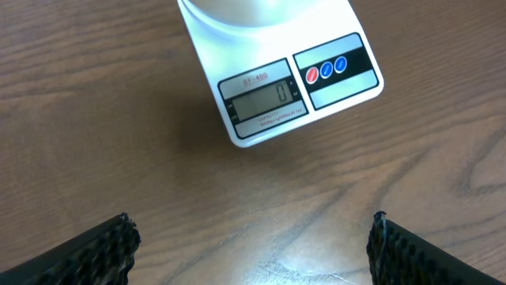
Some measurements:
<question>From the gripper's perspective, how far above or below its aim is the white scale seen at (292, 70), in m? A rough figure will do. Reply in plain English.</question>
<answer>Should be 0.03m up.</answer>
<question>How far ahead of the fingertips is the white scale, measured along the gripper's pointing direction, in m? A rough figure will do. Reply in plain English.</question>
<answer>0.17m forward.</answer>
